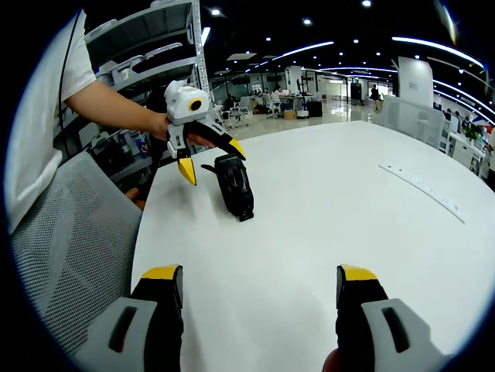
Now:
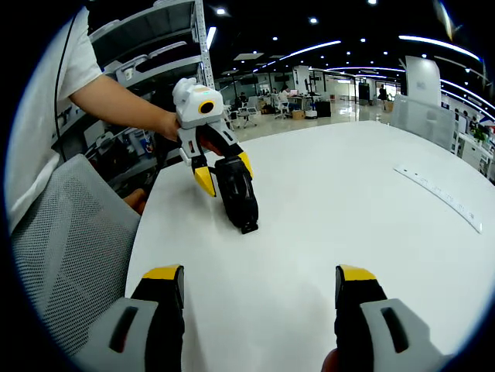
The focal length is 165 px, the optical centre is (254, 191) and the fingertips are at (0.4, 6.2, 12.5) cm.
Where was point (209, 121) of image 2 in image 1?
[197, 117]
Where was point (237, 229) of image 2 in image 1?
[236, 217]
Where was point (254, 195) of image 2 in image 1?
[249, 187]
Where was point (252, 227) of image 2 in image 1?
[249, 215]
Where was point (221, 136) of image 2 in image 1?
[210, 128]
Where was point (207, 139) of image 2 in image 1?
[196, 134]
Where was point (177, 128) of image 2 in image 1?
[167, 124]
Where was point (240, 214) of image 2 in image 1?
[238, 206]
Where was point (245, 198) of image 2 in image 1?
[242, 190]
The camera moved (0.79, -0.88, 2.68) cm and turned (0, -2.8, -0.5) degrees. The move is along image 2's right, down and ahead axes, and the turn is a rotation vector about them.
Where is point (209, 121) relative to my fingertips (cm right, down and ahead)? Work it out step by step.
Match in image 1: (197, 117)
Lens distortion: too large to triangulate
Estimated depth ≈ 26.1 cm
Right of the camera ≈ -7.9 cm
Down from the camera ≈ -12.2 cm
Offset = (right, down, depth) − fingertips = (-7.9, -12.2, 26.1) − (0.4, 6.2, 12.5) = (-8.3, -18.4, 13.6) cm
Between the fingers? no
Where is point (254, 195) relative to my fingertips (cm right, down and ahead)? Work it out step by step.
Match in image 1: (249, 187)
Lens distortion: small
With the camera's turn undone = (249, 187) rotated by (0, 2.8, 0.5) degrees = (257, 187)
Disparity in y = 187 − 195 = -8 px, too small to triangulate
Estimated depth ≈ 21.8 cm
Right of the camera = (x − centre x) × depth / focal length = (254 − 254) × 21.8 / 165 = 0.0 cm
Down from the camera = (y − centre y) × depth / focal length = (195 − 191) × 21.8 / 165 = 0.5 cm
Offset = (right, down, depth) − fingertips = (0.0, 0.5, 21.8) − (0.4, 6.2, 12.5) = (-0.4, -5.7, 9.3) cm
Between the fingers? no
